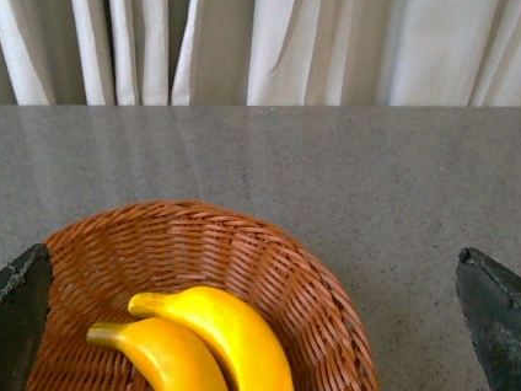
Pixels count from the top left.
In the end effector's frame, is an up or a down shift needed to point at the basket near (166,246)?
down
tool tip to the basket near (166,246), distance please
28.4 cm
